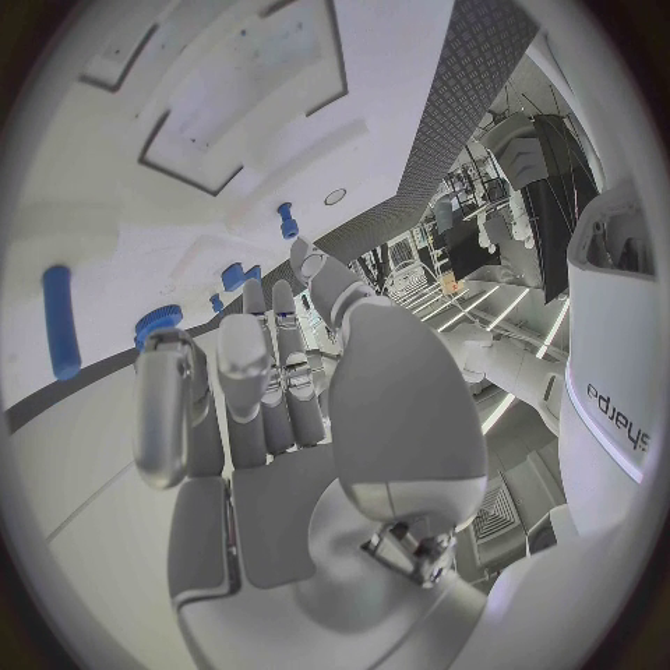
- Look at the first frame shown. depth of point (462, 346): 37.5cm
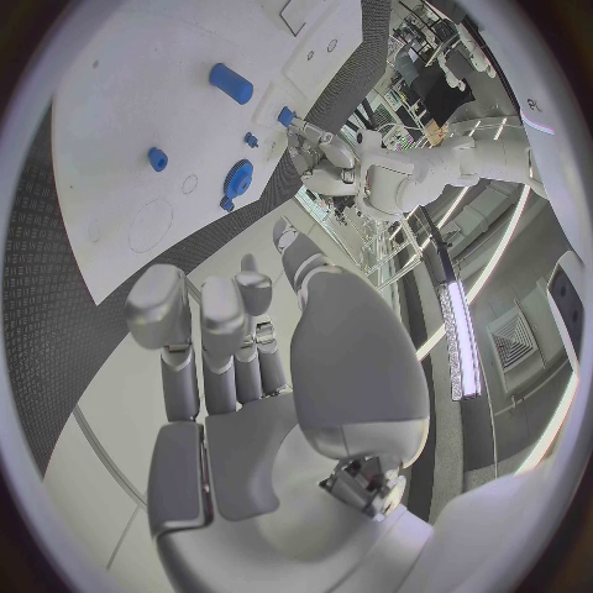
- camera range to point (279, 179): 45.0cm
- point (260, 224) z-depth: 63.9cm
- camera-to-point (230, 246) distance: 52.4cm
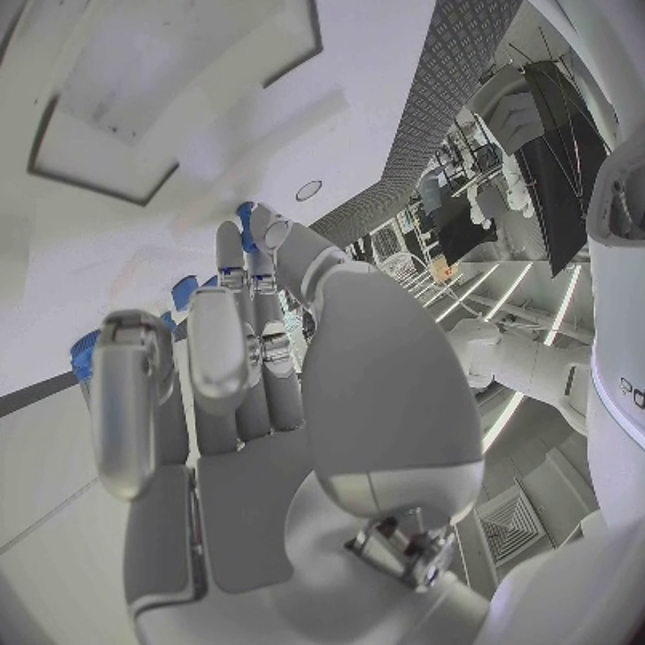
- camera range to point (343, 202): 22.7cm
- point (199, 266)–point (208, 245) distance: 2.6cm
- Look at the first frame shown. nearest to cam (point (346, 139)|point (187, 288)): point (346, 139)
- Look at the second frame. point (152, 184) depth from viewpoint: 11.8cm
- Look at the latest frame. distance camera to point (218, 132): 6.0cm
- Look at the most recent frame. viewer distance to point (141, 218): 7.2cm
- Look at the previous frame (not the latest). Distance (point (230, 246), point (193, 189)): 35.0cm
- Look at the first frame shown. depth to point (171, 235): 8.8cm
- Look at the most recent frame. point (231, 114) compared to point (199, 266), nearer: point (231, 114)
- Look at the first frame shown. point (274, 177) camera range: 9.6cm
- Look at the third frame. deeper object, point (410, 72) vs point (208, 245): point (208, 245)
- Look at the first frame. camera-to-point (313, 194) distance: 13.7cm
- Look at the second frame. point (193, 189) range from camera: 18.1cm
